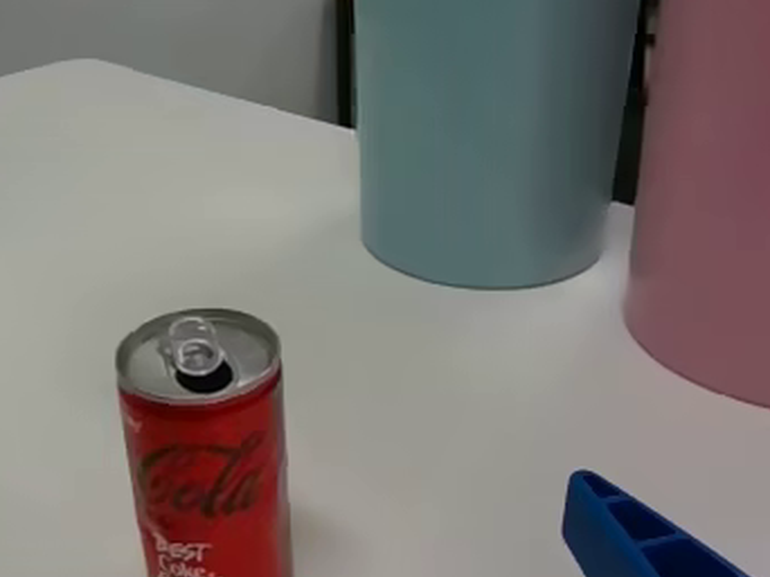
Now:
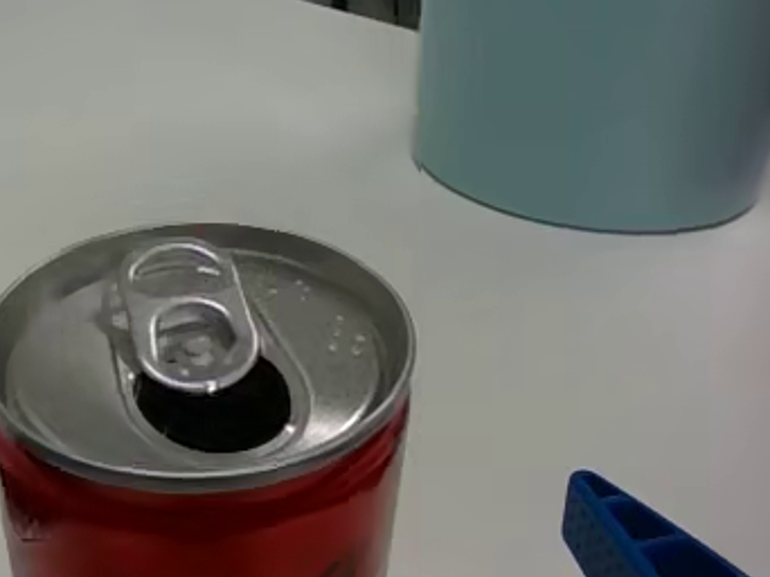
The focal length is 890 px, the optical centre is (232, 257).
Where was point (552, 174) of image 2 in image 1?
[445, 251]
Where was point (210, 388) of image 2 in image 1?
[203, 373]
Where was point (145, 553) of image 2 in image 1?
[180, 429]
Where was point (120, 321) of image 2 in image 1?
[167, 350]
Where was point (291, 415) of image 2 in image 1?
[232, 379]
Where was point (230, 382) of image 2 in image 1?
[210, 370]
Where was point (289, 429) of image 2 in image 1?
[232, 383]
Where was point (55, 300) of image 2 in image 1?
[142, 343]
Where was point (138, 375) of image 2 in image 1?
[176, 370]
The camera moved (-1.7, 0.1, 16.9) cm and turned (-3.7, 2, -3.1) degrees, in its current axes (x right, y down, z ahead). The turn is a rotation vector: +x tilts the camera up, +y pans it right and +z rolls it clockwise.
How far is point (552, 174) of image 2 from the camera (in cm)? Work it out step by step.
Match in image 1: (445, 251)
Lens distortion: small
Without the rotation = (445, 251) rotated by (3.7, -2, 3.1) degrees = (414, 204)
Disparity in x = 414 − 552 = -138 px
Pixels from centre = 414 − 232 = 182 px
Depth = (focal length × move right − pixels from centre × move ahead) / disparity = (890 × (-1.7) − 182 × 16.9) / (-138) = (-1513 − 3075.8) / (-138) = -4588.8 / (-138) = 33.3 cm
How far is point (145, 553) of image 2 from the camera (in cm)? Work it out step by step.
Match in image 1: (180, 429)
Lens distortion: small
Without the rotation = (180, 429) rotated by (3.7, -2, 3.1) degrees = (142, 367)
Disparity in y = 367 − 553 = -186 px
Pixels from centre = 367 − 257 = 110 px
Depth = (focal length × move down − pixels from centre × move ahead) / disparity = (890 × 0.1 − 110 × 16.9) / (-186) = (89 − 1859) / (-186) = -1770 / (-186) = 9.5 cm
